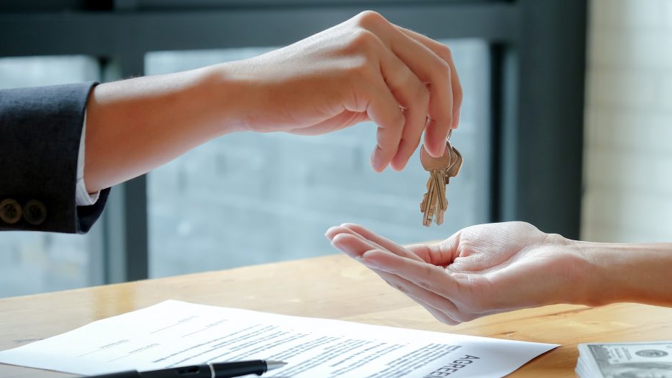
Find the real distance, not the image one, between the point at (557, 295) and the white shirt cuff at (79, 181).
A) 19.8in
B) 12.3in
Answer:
B
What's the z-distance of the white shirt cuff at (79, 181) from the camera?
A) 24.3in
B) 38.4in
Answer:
B
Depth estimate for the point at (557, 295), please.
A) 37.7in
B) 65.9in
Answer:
A
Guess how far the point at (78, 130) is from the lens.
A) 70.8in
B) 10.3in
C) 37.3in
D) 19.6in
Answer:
C
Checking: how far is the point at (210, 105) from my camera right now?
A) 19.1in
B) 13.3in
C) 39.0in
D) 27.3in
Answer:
C
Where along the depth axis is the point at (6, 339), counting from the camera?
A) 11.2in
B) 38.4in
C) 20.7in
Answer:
B
